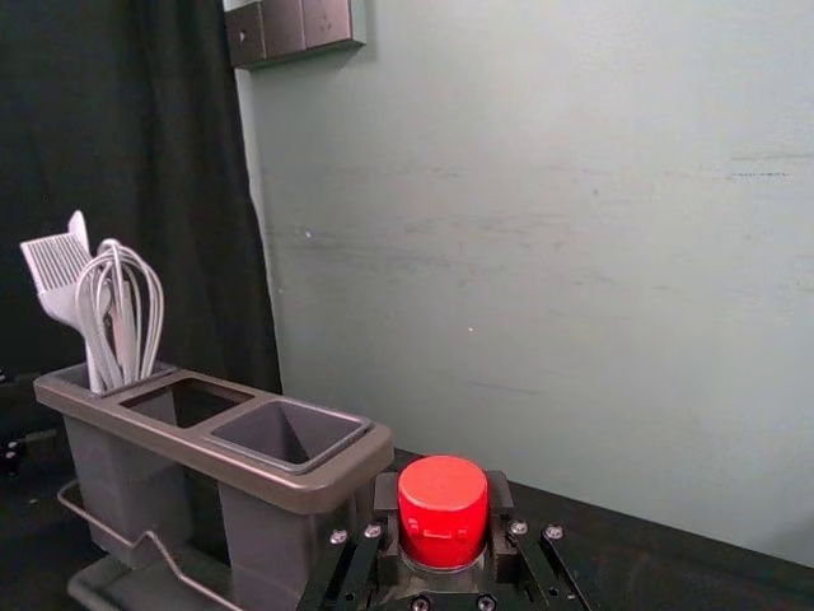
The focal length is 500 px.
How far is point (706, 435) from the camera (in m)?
0.633
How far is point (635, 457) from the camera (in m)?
0.687
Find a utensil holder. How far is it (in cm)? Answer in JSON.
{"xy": [332, 489], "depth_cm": 19.5}
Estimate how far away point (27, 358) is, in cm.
75.6
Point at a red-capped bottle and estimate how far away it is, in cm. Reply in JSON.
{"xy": [444, 513], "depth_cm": 13.4}
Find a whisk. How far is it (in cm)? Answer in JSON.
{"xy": [129, 312], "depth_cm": 31.9}
